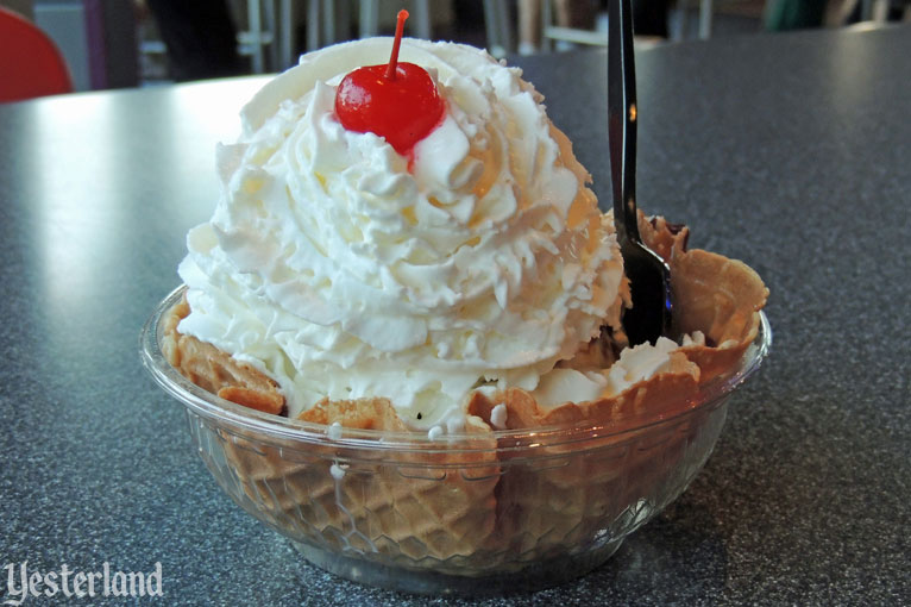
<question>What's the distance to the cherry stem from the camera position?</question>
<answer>342 mm</answer>
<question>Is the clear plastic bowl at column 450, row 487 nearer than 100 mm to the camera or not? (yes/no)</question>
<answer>no</answer>
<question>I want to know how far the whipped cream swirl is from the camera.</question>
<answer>344 mm</answer>
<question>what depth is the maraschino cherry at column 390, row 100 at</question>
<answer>337 mm</answer>
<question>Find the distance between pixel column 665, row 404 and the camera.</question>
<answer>331 mm</answer>
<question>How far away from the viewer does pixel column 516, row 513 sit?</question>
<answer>328 mm</answer>
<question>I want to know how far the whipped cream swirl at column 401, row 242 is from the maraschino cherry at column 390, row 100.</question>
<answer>32 mm</answer>
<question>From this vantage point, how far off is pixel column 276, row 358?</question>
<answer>361 mm</answer>
